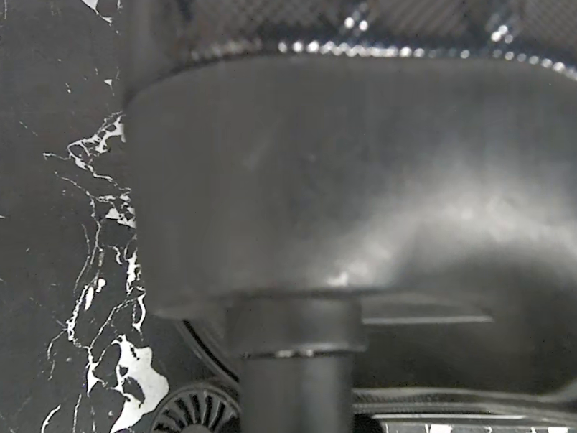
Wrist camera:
(1) Could you check which is nearer to the camera, the spot at (97, 197) or the spot at (179, 39)?
Solution: The spot at (179, 39)
(2) For this image, determine the depth of the spot at (53, 167). In millimetres, please. A rough figure will do.
Solution: Approx. 273 mm
(3) What is the distance between the camera and the spot at (97, 299)? In millimetres, please. A rough figure will do.
Solution: Approx. 259 mm
(4) What's the camera's distance to the spot at (64, 385)? In millimetres, please. A rough figure will do.
Solution: Approx. 247 mm
(5) Estimate how far from the lens the spot at (77, 1) is. In millimetres, please. A rough figure will do.
Solution: Approx. 297 mm
(6) i need the depth for the spot at (32, 59)
In millimetres, please. A rough figure will do.
Solution: Approx. 286 mm
